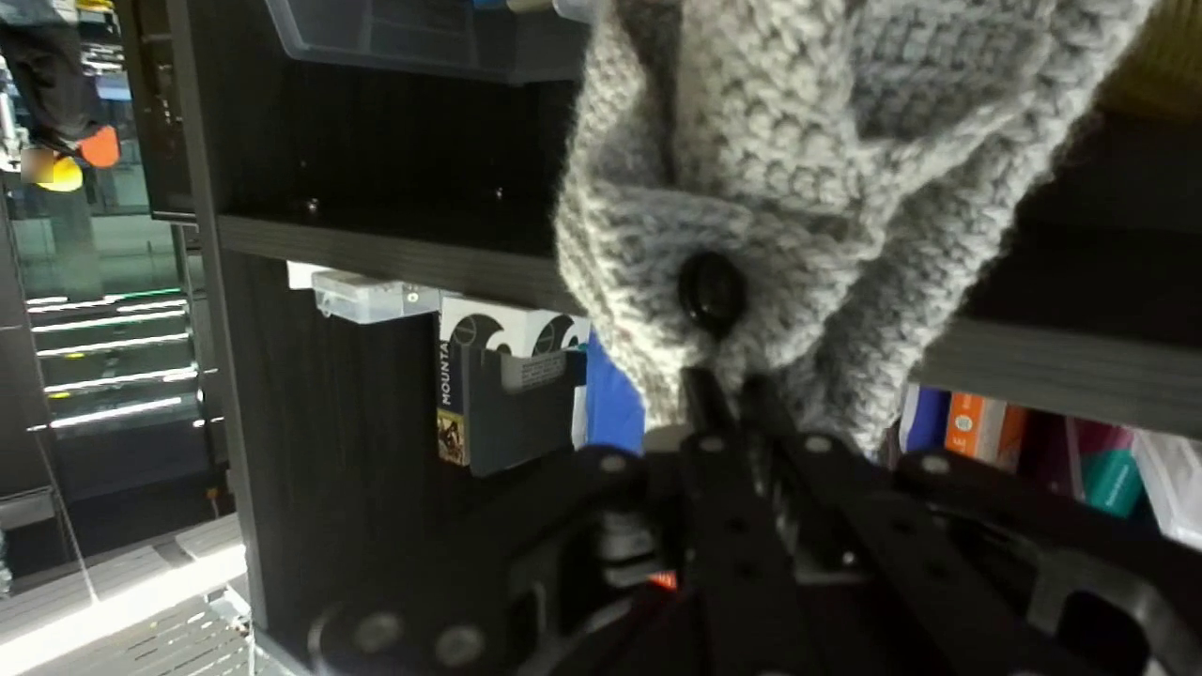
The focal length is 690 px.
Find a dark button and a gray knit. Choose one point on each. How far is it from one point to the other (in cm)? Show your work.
Dark button: at (711, 278), depth ≈ 15.5 cm
Gray knit: at (820, 137), depth ≈ 14.1 cm
Difference across the image ≈ 3.4 cm
Depth difference = 15.5 − 14.1 = 1.4 cm
Straight-line distance = √(difference across the image² + depth difference²) = √(3.4² + 1.4²) = 3.7 cm
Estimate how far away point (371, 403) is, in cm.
65.6
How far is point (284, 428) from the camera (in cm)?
58.7
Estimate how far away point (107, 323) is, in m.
4.162
